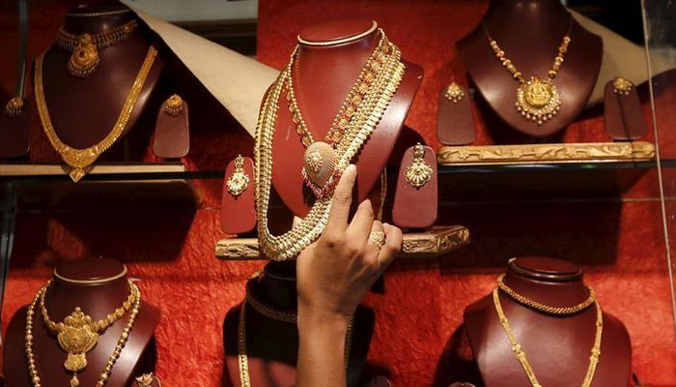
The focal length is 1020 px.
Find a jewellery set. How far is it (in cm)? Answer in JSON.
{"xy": [322, 153], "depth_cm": 110.5}
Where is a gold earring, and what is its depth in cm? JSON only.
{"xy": [418, 168], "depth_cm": 112.3}
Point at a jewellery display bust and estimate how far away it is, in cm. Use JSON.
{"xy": [324, 103], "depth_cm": 116.6}
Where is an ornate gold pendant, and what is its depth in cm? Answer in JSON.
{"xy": [319, 165], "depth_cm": 110.3}
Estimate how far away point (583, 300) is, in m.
1.238
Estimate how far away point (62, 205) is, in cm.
146.8
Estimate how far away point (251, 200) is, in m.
1.171
